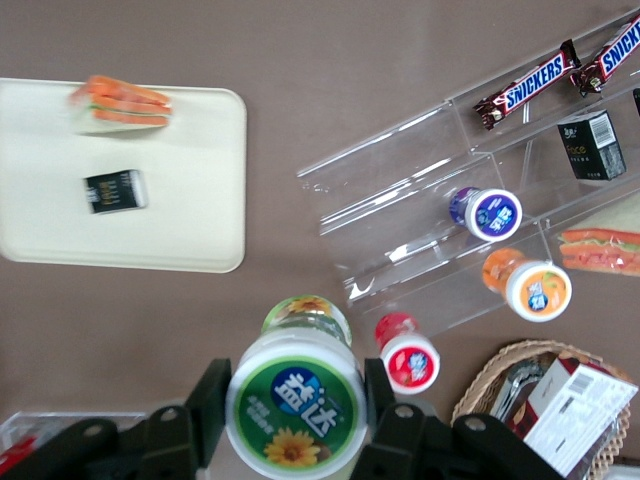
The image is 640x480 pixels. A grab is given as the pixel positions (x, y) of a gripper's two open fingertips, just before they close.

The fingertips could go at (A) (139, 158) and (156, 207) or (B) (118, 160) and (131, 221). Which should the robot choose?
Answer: B

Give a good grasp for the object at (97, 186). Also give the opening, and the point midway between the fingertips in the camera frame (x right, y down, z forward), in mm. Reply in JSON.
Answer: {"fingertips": [[114, 166], [125, 216]], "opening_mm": 74, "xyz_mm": [-301, -72, 564]}

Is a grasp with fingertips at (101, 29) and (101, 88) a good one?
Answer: No

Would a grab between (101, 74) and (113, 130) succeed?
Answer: Yes

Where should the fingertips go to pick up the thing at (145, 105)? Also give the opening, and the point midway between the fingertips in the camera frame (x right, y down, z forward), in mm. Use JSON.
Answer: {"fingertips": [[92, 74], [102, 133]], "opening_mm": 72, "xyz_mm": [-282, -170, 475]}

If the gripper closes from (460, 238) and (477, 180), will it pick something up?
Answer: Yes

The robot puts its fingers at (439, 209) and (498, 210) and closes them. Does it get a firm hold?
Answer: No

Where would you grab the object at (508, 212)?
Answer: [[475, 245], [496, 179]]

